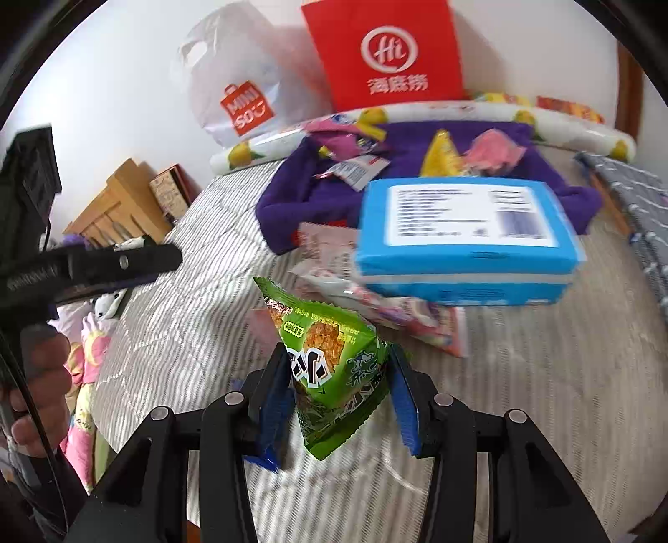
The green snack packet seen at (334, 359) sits 3.5 inches from the camera.
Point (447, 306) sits 6.9 inches from the camera.
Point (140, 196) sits 25.6 inches from the camera.
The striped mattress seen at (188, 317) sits 9.6 inches from the camera.
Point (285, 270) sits 9.7 inches from the camera.
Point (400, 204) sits 6.7 inches from the camera.
